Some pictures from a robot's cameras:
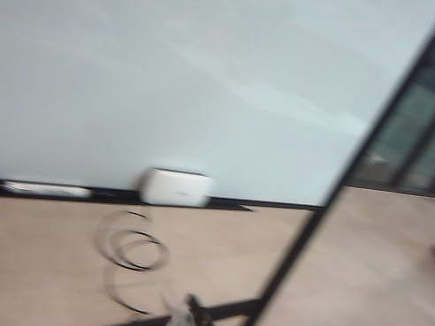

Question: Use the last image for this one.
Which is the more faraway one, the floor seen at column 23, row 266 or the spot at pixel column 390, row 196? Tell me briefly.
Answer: Farther: the spot at pixel column 390, row 196

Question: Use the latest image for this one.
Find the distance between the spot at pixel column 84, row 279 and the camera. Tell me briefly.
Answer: 1.43 m or so.

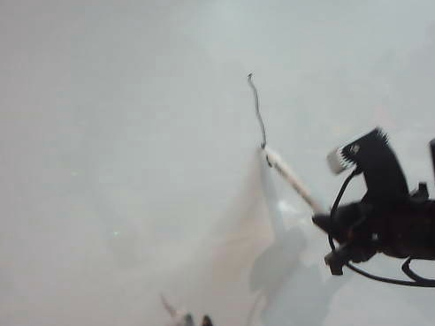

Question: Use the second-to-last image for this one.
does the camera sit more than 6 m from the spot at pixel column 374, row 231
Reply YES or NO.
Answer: NO

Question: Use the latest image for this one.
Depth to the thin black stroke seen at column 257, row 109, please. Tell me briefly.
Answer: Estimated at 0.53 m.

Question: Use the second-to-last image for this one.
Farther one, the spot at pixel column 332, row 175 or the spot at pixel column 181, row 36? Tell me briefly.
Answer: It would be the spot at pixel column 332, row 175.

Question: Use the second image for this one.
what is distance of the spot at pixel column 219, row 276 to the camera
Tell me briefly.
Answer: Depth: 0.55 m.

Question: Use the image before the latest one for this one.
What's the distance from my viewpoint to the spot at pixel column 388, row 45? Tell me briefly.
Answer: Roughly 0.84 m from the viewpoint.

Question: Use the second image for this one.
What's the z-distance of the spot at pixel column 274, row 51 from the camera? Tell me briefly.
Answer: The camera is 0.53 m from the spot at pixel column 274, row 51.

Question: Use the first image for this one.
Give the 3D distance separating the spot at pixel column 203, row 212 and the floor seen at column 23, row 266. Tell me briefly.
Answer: Around 1.06 m.

